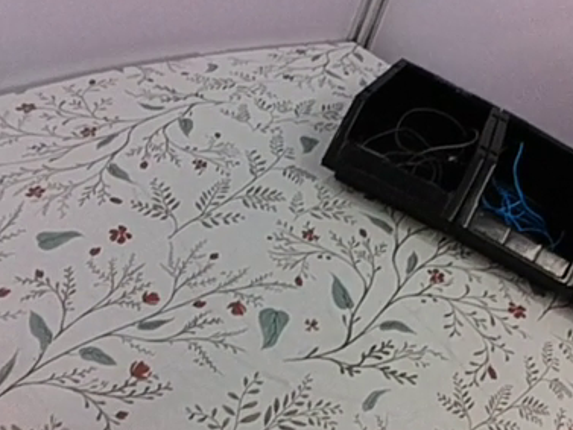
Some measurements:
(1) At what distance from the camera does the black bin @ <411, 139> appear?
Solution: 54.2 cm
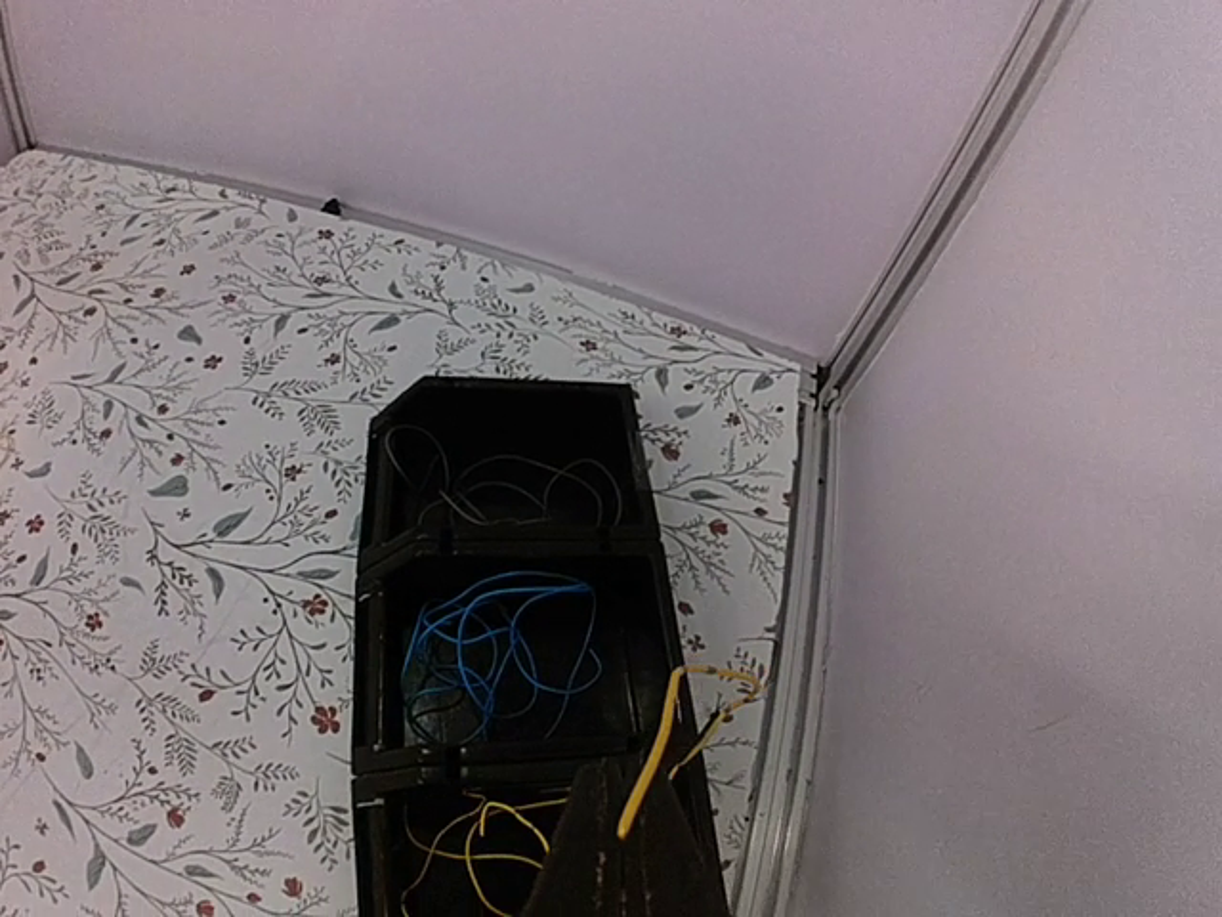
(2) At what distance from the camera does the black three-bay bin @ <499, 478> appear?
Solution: 46.3 cm
